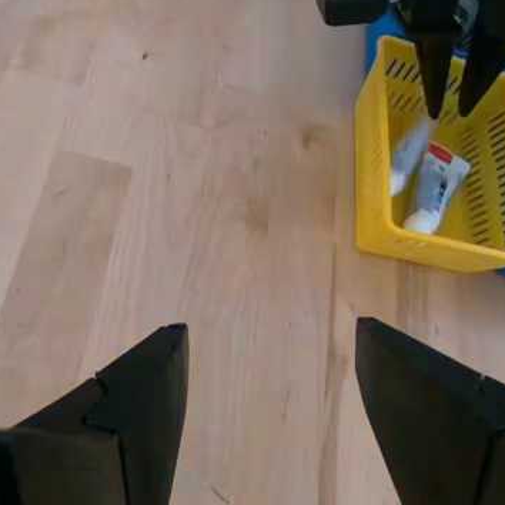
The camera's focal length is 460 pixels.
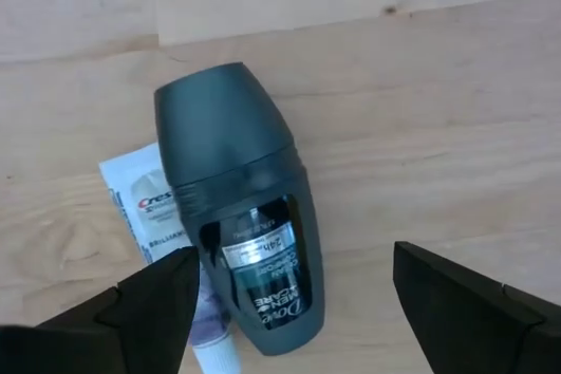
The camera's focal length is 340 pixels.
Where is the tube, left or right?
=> Left
